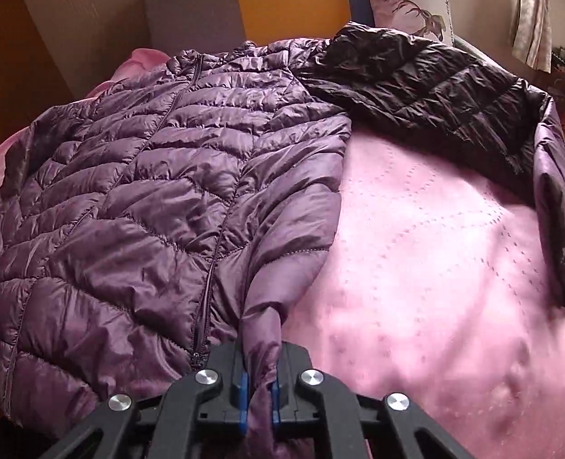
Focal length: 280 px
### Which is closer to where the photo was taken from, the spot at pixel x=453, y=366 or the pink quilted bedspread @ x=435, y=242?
the spot at pixel x=453, y=366

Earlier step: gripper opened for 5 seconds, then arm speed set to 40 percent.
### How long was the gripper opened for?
The gripper was opened for 5 seconds.

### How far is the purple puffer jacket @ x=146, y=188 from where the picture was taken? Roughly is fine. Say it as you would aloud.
one hundred eighty millimetres

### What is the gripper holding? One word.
Jacket

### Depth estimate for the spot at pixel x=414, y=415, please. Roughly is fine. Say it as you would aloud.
fifty-seven millimetres

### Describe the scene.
A shiny quilted garment is spread out on a pink bed cover, with one sleeve stretched out to the right. A black gripper at the bottom of the view is pinching the other sleeve near the front. Cushions and part of a patterned curtain can be seen in the background.

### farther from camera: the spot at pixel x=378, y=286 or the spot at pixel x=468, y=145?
the spot at pixel x=468, y=145

